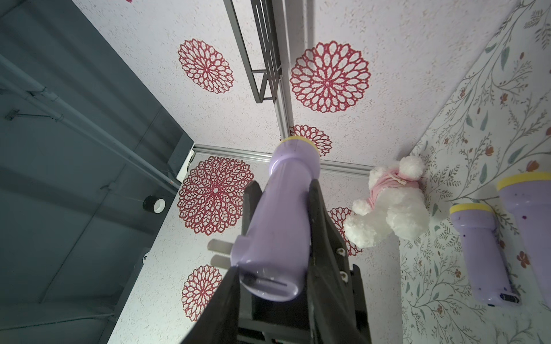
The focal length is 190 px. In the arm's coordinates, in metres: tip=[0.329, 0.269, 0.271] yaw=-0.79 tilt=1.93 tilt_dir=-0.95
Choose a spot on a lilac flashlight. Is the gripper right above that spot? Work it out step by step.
Lilac flashlight: pixel (283, 208)
Going straight down, the gripper lands at: (289, 283)
Offset right in the picture ≈ 0.024 m, ignoring height (the point only appears left of the landing spot because of the viewpoint)
Offset up in the picture ≈ -0.023 m, ignoring height (the point only appears above the landing spot because of the viewpoint)
Picture right, in the arm's axes = (cos(yaw), sin(yaw)) = (cos(-0.79), sin(-0.79)) = (0.704, -0.710)
Picture up, in the arm's axes = (-sin(yaw), cos(yaw)) = (0.710, 0.704)
Move = offset right × picture right + offset up × picture up = 0.024 × (0.704, -0.710) + (-0.023) × (0.710, 0.704) = (0.001, -0.033) m
Target = tip + move = (0.329, 0.269) + (0.001, -0.033) = (0.330, 0.236) m
Length of the move = √(0.001² + (-0.033)²) = 0.033 m
Lined up (within 0.02 m)? 0.033 ≥ 0.02, so no
